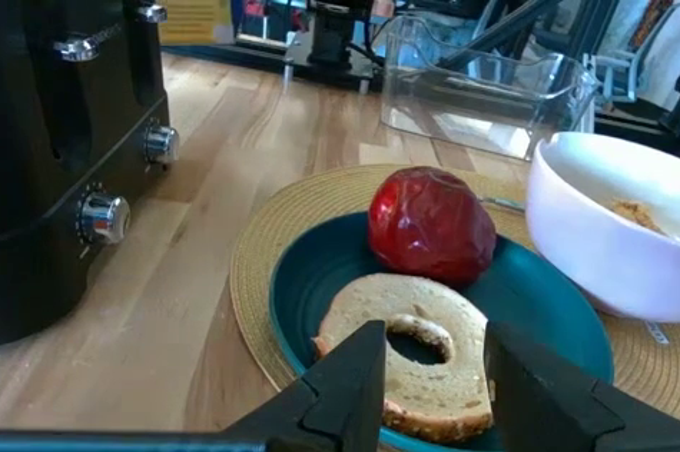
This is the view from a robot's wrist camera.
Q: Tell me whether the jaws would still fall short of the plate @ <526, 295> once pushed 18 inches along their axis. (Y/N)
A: N
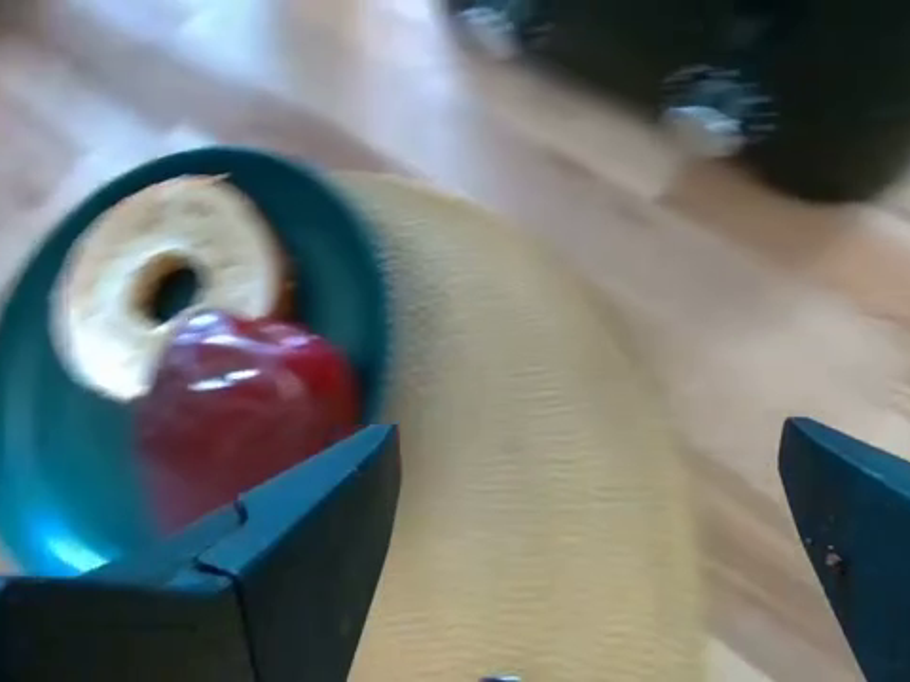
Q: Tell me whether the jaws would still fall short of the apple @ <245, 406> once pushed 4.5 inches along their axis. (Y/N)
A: N
